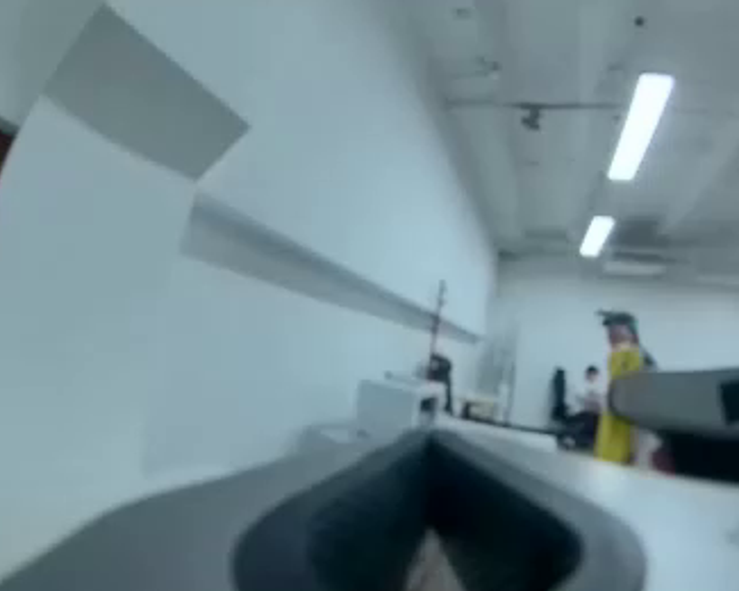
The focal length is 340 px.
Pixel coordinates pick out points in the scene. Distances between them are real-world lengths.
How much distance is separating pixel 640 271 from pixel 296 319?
5.247m

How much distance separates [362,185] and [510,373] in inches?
147.68

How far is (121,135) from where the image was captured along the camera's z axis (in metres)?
0.602

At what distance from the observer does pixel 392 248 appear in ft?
6.054

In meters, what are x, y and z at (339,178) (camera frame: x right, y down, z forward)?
(-0.127, -0.471, 1.342)

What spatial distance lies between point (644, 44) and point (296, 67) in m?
2.274

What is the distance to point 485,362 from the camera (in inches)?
201.17

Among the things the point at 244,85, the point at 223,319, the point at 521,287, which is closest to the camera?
the point at 244,85

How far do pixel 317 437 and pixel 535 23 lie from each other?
2.749 metres

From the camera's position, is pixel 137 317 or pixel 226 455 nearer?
pixel 137 317

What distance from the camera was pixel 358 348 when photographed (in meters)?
1.938

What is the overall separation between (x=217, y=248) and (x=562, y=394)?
16.653 ft

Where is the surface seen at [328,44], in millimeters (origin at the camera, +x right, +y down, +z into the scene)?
(-188, -961, 1134)

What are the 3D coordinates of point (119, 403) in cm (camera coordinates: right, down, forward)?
(-55.5, 24.3, 68.4)

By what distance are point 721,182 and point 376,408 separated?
421.5 cm

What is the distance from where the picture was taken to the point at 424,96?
6.546 feet

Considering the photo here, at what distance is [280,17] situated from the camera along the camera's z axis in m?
0.714

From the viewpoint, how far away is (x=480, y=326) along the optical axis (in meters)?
4.530

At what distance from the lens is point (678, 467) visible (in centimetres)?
12.6

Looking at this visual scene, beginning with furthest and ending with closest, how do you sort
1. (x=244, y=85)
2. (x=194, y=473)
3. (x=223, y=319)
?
(x=223, y=319) > (x=194, y=473) > (x=244, y=85)

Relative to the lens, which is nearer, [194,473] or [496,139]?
[194,473]

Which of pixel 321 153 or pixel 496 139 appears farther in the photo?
pixel 496 139

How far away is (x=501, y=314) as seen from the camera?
17.209 feet
